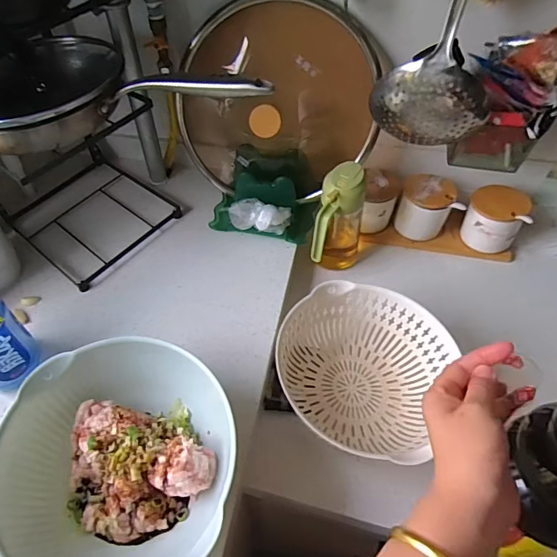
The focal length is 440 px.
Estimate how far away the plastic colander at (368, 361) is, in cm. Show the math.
Opposite edges: (293, 306), (461, 356)
Physical size ~ 23.5 cm
Size in the image = sqrt((461 - 293)**2 + (356 - 306)**2) = 175 px
Distance = focal length * physical size / size in the image = 440 * 23.5 / 175 = 59.1 cm
